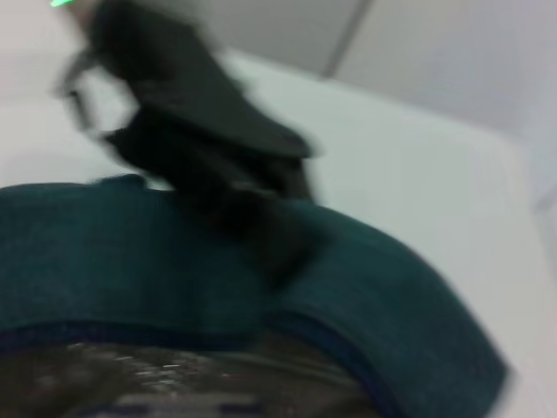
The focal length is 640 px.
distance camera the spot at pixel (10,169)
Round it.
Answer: Looks like 49 cm.
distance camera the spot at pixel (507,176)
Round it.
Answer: Looks like 68 cm.
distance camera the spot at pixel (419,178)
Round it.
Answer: Looks like 63 cm.
